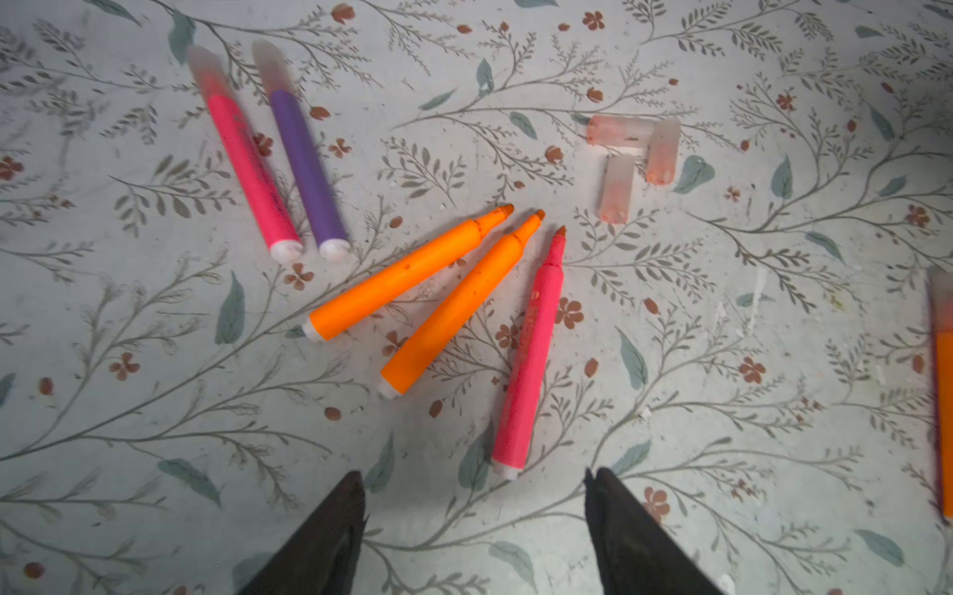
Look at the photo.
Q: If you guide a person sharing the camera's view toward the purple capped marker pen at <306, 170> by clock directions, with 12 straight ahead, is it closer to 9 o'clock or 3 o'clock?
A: 9 o'clock
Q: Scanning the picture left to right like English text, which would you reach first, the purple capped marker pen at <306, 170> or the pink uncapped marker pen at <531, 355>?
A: the purple capped marker pen
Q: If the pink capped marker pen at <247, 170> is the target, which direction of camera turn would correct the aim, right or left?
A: left
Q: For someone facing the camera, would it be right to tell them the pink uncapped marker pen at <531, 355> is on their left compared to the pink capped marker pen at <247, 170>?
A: yes
